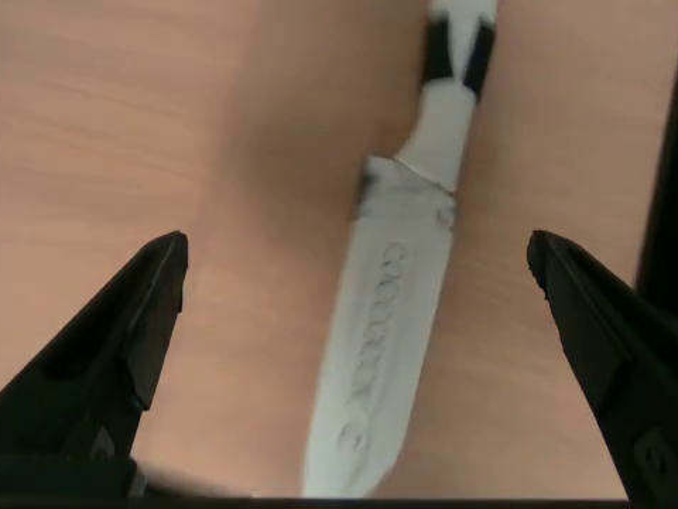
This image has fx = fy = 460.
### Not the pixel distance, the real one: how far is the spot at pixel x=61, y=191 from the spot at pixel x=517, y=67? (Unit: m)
Roughly 0.229 m.

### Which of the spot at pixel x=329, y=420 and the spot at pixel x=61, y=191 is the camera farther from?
The spot at pixel x=61, y=191.

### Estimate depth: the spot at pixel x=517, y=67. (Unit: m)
Roughly 0.224 m.

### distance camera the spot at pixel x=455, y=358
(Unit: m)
Roughly 0.208 m.

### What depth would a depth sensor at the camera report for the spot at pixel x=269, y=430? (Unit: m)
Roughly 0.205 m.

